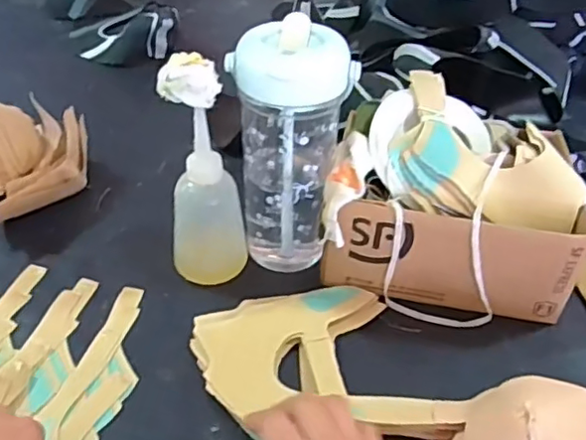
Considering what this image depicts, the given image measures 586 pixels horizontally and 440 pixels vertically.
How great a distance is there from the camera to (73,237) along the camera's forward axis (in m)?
0.593

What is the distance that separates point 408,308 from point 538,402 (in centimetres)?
15.4

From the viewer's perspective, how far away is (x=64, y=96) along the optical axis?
82.2 centimetres

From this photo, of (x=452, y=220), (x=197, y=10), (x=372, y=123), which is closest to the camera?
(x=452, y=220)

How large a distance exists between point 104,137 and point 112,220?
171 mm

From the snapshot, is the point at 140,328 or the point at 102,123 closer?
the point at 140,328

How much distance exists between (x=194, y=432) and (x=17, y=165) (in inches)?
14.15

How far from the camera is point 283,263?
607 millimetres

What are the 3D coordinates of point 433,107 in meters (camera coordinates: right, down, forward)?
(0.125, -0.100, 0.540)

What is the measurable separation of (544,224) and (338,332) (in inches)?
7.41

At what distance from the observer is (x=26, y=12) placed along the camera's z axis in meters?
1.019

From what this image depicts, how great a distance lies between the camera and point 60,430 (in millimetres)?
421

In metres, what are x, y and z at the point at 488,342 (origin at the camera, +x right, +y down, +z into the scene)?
(0.162, 0.102, 0.503)

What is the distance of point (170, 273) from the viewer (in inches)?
21.78

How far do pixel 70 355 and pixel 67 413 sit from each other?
56 mm

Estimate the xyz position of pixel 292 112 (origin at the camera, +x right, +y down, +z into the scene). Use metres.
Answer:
(-0.001, -0.086, 0.483)

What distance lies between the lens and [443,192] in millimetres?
491

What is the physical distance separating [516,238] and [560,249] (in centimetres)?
3.3

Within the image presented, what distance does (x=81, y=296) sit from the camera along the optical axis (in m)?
0.527

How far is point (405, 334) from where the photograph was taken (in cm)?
50.8

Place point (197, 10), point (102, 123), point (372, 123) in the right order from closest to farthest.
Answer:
point (372, 123) → point (102, 123) → point (197, 10)

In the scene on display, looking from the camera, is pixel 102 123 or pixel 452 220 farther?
pixel 102 123

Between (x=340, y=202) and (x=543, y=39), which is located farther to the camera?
(x=543, y=39)
